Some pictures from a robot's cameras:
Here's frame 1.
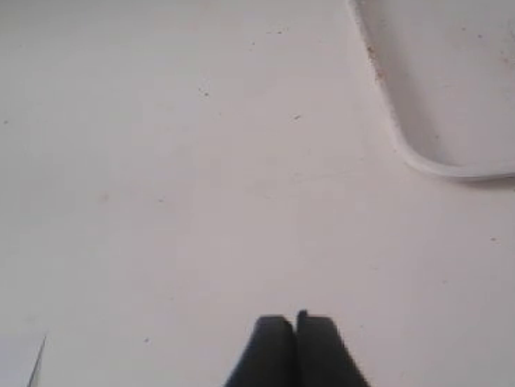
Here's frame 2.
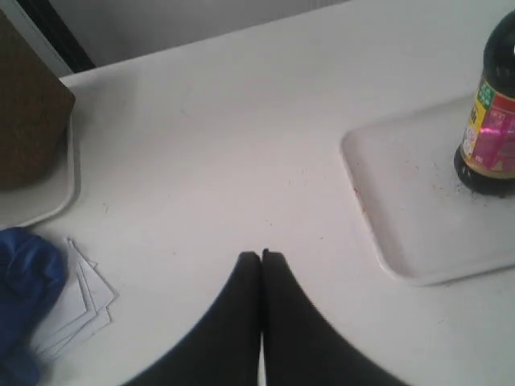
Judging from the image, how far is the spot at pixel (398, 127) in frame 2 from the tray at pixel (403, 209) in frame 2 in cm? Around 10.5 centimeters.
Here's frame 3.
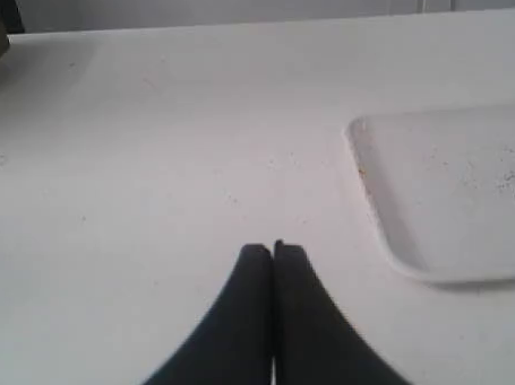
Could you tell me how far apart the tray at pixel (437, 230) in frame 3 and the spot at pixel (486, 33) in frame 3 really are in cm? Straight line: 34.9 centimeters.
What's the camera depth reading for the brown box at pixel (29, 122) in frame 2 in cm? The depth is 49.4 centimeters.
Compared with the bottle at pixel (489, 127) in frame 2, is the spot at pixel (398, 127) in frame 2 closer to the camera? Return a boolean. false
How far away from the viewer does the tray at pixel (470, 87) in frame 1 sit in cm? The camera is 37.1 centimeters from the tray at pixel (470, 87) in frame 1.
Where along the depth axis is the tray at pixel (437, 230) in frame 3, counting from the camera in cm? I'd estimate 37.8 centimeters.
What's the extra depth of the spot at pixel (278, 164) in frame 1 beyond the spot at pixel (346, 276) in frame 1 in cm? The spot at pixel (278, 164) in frame 1 is farther by 5.4 centimeters.
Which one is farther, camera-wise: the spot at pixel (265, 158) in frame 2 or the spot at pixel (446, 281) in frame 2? The spot at pixel (265, 158) in frame 2, it's more distant.
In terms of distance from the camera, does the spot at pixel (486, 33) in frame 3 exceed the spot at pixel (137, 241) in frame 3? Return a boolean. true
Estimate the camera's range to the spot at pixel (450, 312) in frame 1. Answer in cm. The spot at pixel (450, 312) in frame 1 sits about 27.2 centimeters away.
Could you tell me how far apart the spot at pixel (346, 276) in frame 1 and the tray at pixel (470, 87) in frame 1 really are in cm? I get 14.7 centimeters.
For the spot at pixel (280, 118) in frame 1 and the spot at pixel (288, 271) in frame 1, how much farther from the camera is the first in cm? 7.5 centimeters.
